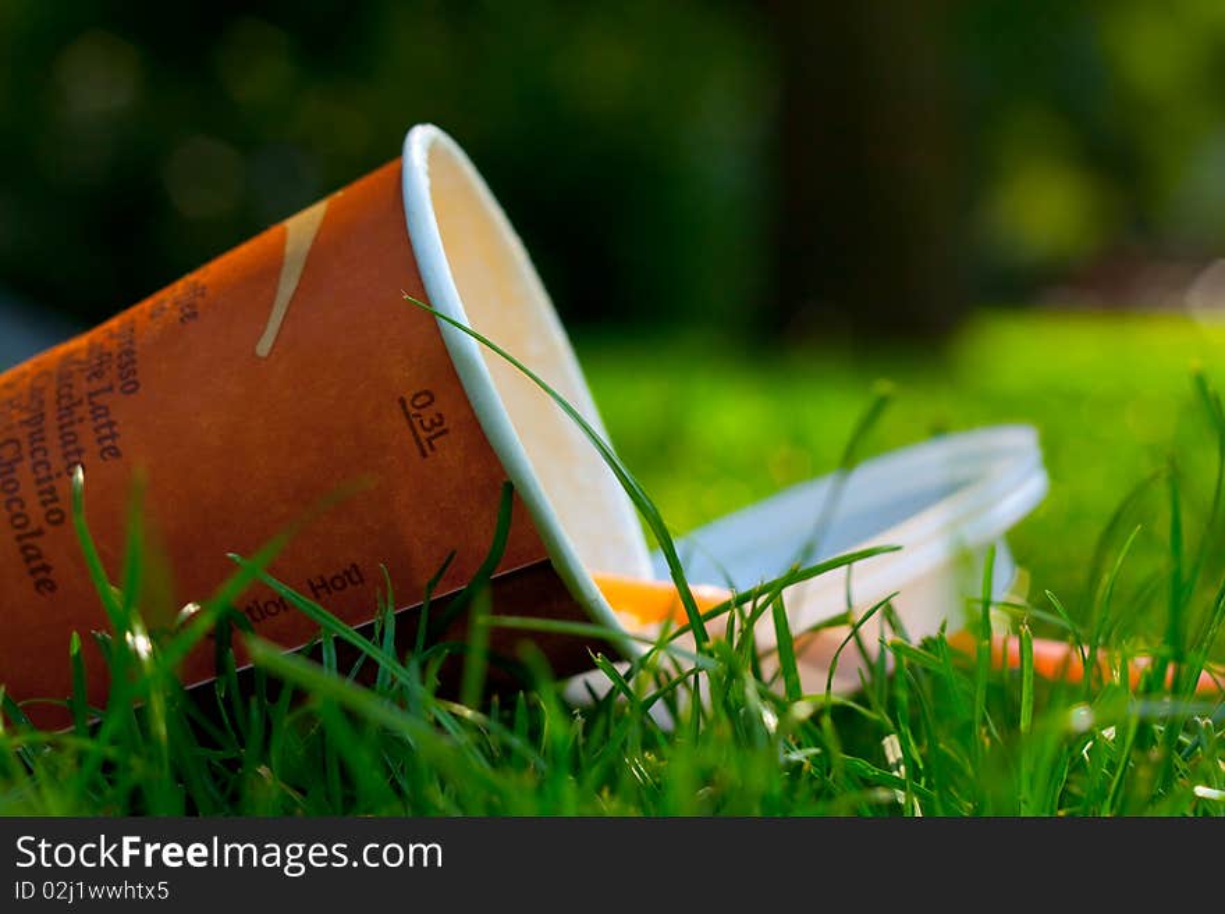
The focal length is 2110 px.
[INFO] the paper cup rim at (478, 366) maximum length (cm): 8.4
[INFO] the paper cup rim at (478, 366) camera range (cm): 30.7
